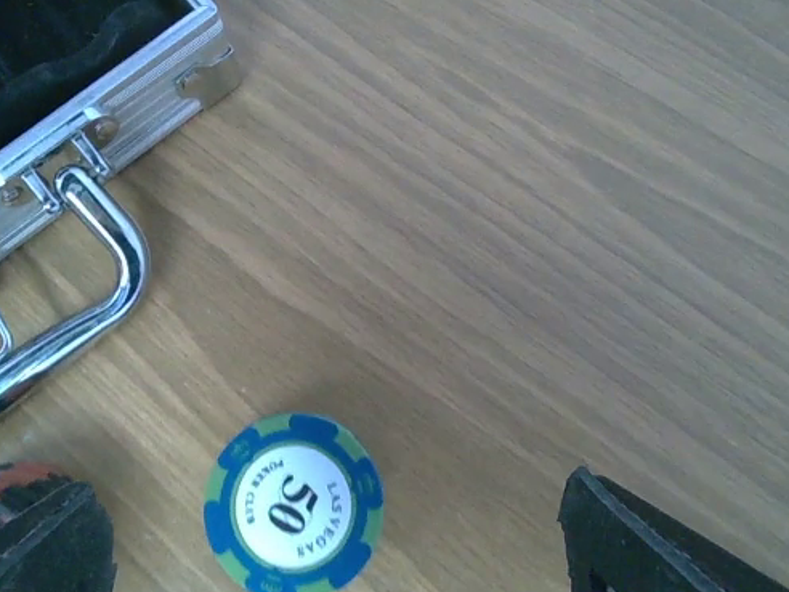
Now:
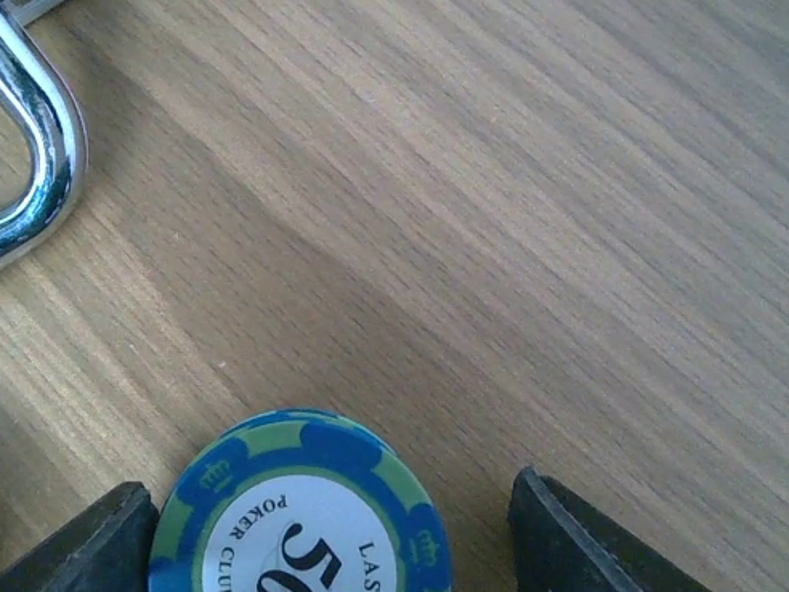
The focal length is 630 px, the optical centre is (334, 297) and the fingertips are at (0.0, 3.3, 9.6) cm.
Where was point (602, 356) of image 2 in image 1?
[485, 365]
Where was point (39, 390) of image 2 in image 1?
[127, 416]
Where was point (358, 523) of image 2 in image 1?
[326, 472]
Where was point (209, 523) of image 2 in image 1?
[238, 479]
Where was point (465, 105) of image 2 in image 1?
[387, 211]
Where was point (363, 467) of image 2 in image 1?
[328, 439]
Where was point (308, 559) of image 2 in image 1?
[298, 495]
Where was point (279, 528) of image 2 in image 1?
[280, 478]
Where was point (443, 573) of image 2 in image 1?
[378, 498]
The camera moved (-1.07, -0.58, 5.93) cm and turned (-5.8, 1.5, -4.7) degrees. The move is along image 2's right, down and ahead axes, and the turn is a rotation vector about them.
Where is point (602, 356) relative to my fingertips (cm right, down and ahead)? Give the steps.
Match in image 1: (485, 365)
Lens distortion: small
Without the rotation = (485, 365) rotated by (5.8, -1.5, 4.7) degrees = (463, 312)
Parallax in x = 463 - 602 = -139 px
Pixels from centre = 463 - 334 = 129 px
Depth = (focal length * move right - pixels from centre * move ahead) / parallax = (630 * (-1.07) - 129 * 5.93) / (-139) = (-674.1 - 764.97) / (-139) = -1439.07 / (-139) = 10.4 cm
Right of the camera = (x - centre x) * depth / focal length = (602 - 334) * 10.4 / 630 = 4.4 cm
Down from the camera = (y - centre y) * depth / focal length = (356 - 297) * 10.4 / 630 = 1.0 cm
Offset = (right, down, depth) - fingertips = (4.4, 1.0, 10.4) - (0.0, 3.3, 9.6) = (4.4, -2.3, 0.8) cm
Between the fingers? no
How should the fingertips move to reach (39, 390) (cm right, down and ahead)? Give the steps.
Match in image 1: (127, 416)
Lens distortion: small
Without the rotation = (127, 416) rotated by (5.8, -1.5, 4.7) degrees = (105, 334)
Parallax in x = 105 - 39 = 66 px
Pixels from centre = 105 - 334 = -229 px
Depth = (focal length * move right - pixels from centre * move ahead) / parallax = (630 * (-1.07) - (-229) * 5.93) / 66 = (-674.1 - (-1357.97)) / 66 = 683.87 / 66 = 10.4 cm
Right of the camera = (x - centre x) * depth / focal length = (39 - 334) * 10.4 / 630 = -4.9 cm
Down from the camera = (y - centre y) * depth / focal length = (390 - 297) * 10.4 / 630 = 1.5 cm
Offset = (right, down, depth) - fingertips = (-4.9, 1.5, 10.4) - (0.0, 3.3, 9.6) = (-4.9, -1.8, 0.8) cm
Between the fingers? no
